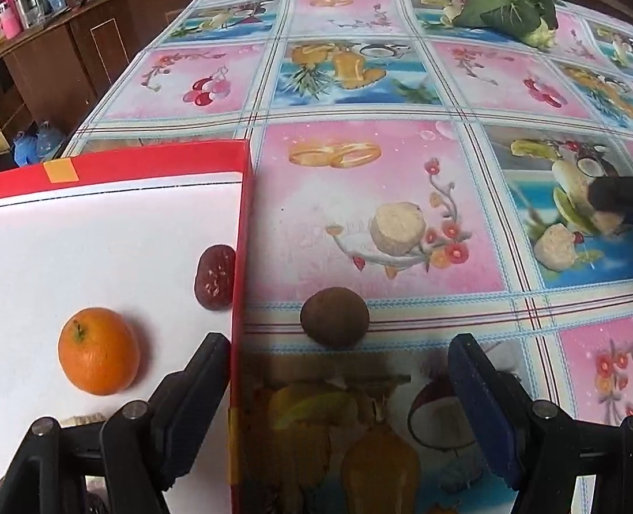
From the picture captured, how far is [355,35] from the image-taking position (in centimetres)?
30.8

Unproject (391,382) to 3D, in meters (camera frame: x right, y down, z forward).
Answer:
(0.029, 0.050, 0.132)

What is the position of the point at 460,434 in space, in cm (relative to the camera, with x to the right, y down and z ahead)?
(5.4, 6.9, 11.7)

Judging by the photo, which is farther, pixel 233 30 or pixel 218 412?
pixel 233 30

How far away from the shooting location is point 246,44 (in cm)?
30.9

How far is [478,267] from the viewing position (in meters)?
0.16

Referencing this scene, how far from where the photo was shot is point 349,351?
0.460 feet

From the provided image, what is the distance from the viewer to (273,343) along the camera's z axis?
0.14 meters

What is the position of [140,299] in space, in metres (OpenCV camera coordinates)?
(-0.081, 0.020, 0.149)

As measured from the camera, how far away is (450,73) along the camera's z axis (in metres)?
0.26

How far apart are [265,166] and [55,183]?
14.3 centimetres

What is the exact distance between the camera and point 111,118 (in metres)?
0.24

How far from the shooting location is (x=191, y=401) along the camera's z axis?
0.08 metres

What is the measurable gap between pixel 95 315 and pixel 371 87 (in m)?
0.24

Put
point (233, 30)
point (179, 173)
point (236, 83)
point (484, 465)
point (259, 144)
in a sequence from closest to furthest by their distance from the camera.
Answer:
point (484, 465) → point (179, 173) → point (259, 144) → point (236, 83) → point (233, 30)

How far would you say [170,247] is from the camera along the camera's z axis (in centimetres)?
16.3

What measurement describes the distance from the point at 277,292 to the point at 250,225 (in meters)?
0.04

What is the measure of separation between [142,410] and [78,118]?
5.233 ft

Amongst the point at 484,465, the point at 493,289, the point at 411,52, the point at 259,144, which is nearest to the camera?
the point at 484,465

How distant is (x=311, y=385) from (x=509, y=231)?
0.13 metres

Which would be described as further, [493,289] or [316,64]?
[316,64]

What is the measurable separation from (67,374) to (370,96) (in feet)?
0.82

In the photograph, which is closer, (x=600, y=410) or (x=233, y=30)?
(x=600, y=410)
